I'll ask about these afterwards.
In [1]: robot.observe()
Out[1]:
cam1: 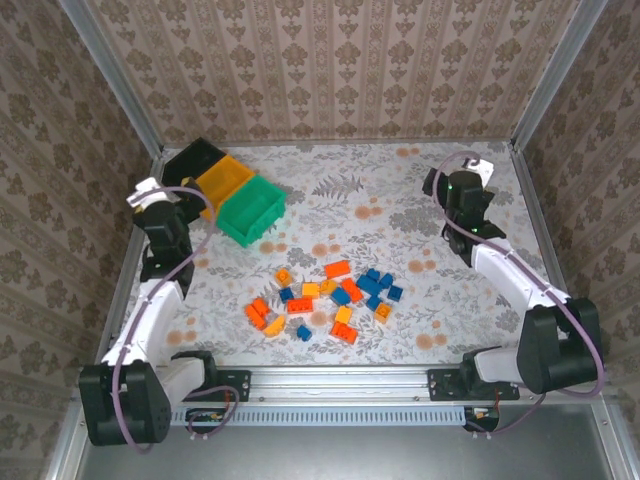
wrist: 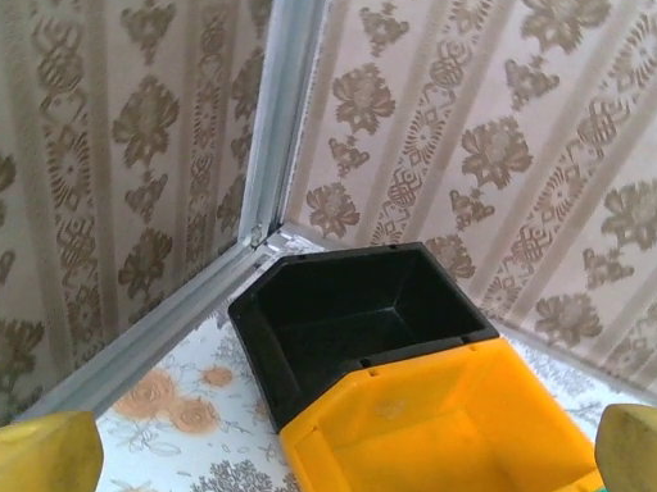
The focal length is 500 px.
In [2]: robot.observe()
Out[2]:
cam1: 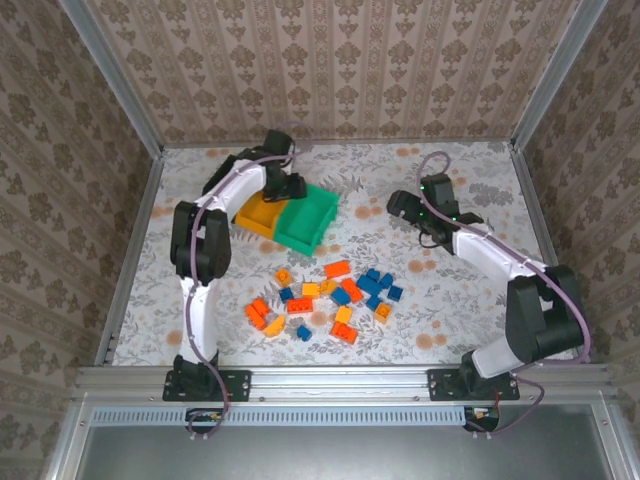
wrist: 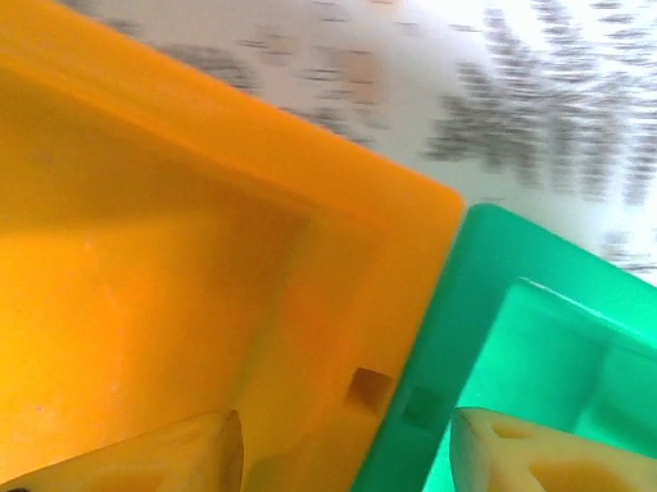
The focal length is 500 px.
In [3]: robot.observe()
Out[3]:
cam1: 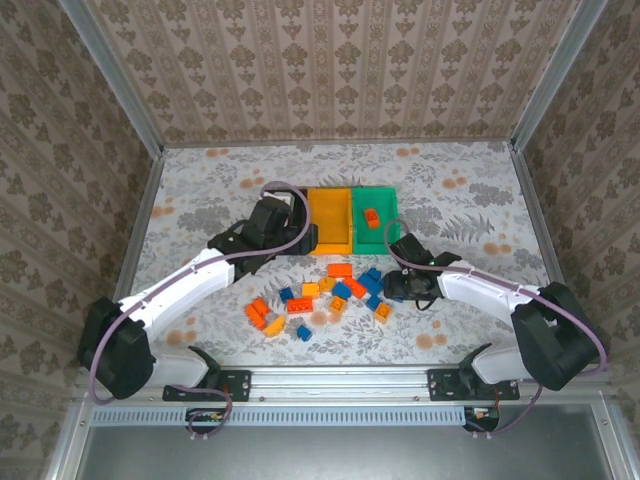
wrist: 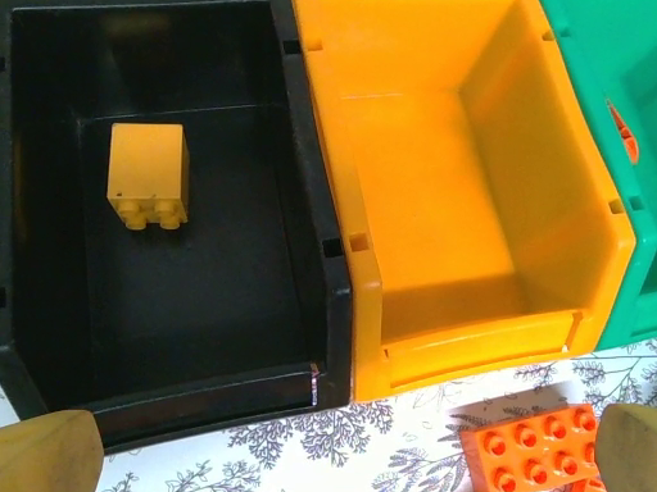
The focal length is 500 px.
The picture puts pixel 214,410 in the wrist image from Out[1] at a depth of 0.372m.
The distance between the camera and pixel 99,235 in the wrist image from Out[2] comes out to 0.129m.
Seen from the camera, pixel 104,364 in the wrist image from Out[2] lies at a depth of 0.133m.
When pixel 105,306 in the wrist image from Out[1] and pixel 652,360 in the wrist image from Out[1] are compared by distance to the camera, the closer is pixel 105,306 in the wrist image from Out[1].
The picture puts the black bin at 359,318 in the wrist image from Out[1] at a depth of 0.485m.
